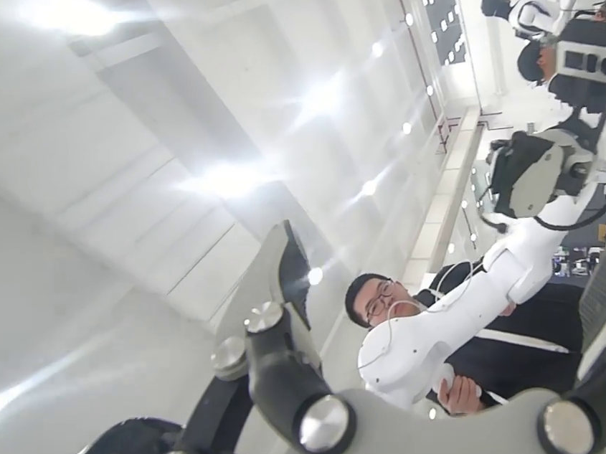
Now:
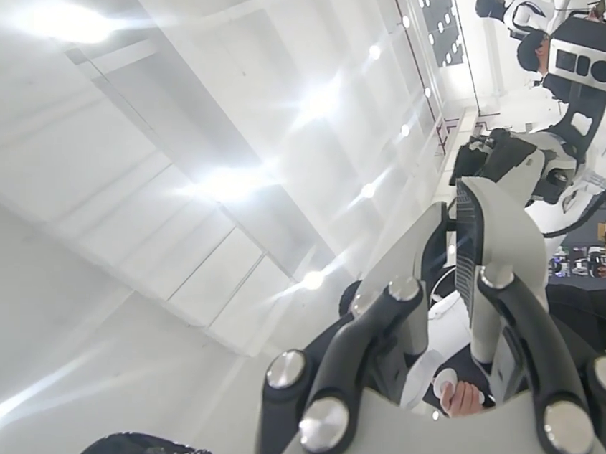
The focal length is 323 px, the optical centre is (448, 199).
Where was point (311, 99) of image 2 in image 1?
[314, 95]
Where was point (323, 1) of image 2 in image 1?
out of view
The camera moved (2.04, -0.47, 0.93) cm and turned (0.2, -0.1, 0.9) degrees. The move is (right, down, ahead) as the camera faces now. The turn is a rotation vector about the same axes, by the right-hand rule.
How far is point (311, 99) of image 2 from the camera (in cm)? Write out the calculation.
Same point in image 1: (314, 95)
Lens distortion: small
Corrected for the turn = (314, 95) rotated by (-0.2, 0.1, -0.9) degrees = (313, 98)
Shift in x = 313 − 311 = 2 px, too small to triangulate
Estimated depth ≈ 482.8 cm
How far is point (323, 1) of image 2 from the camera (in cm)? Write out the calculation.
Same point in image 1: out of view, so can't triangulate
Estimated depth ≈ 489.8 cm
